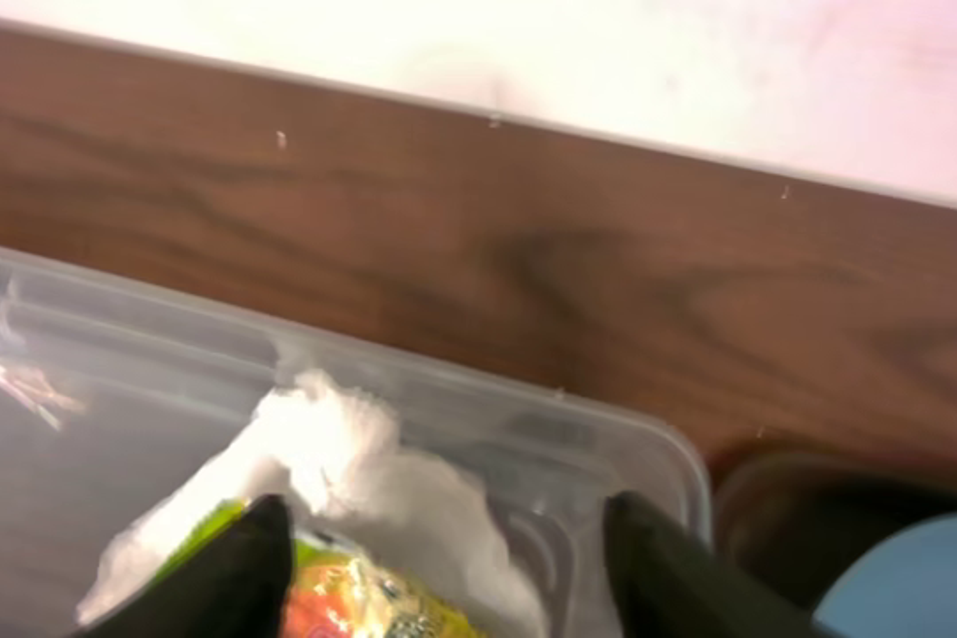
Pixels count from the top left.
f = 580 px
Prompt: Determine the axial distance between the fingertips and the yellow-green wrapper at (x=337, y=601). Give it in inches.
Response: 2.3 in

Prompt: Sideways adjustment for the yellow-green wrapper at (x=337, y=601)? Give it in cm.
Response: 3.5 cm left

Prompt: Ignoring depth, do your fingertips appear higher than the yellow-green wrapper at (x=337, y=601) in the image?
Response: yes

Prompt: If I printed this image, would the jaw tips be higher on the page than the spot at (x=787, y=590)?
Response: yes

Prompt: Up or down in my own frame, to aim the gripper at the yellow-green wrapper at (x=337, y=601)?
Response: down

